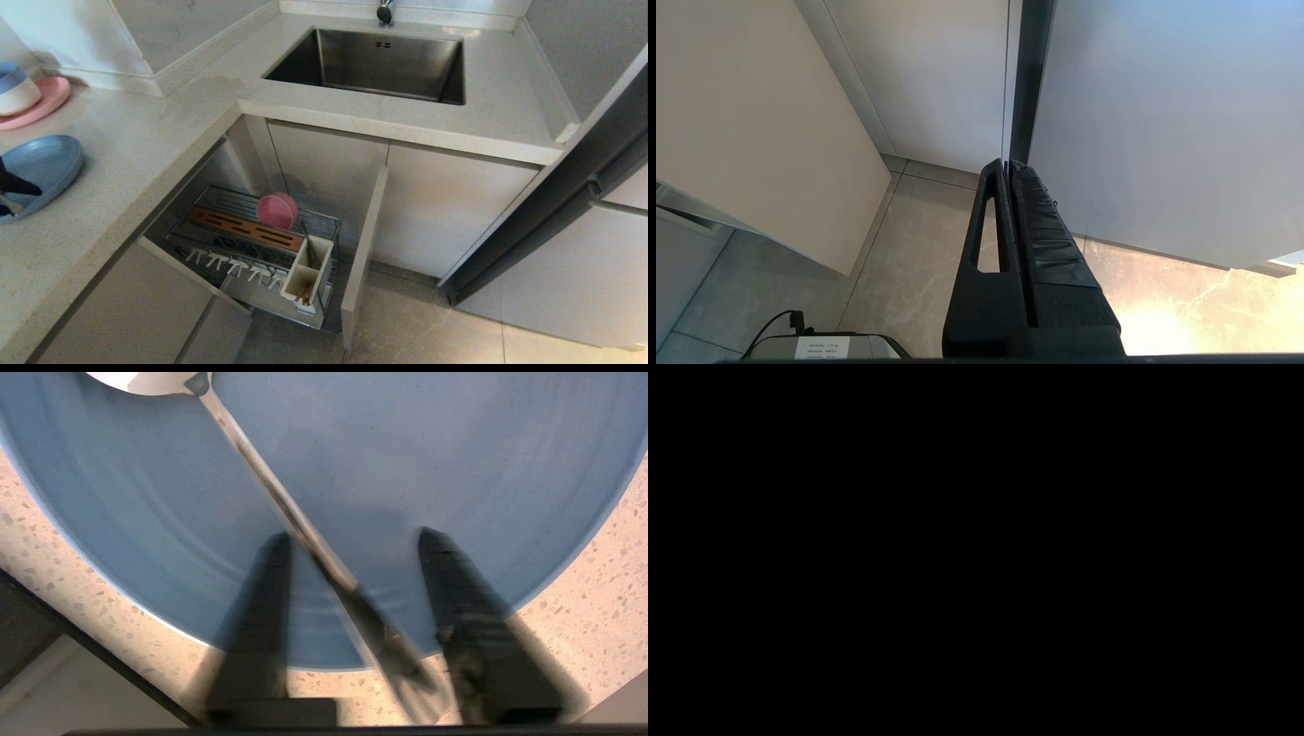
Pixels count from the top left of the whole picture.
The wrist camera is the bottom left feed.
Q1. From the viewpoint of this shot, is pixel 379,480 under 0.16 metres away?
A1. yes

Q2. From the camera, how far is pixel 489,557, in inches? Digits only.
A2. 4.7

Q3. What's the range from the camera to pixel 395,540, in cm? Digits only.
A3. 12.0

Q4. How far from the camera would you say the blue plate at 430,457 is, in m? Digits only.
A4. 0.118

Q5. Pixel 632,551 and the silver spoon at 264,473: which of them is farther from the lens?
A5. pixel 632,551

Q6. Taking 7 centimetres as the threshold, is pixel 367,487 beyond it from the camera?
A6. yes

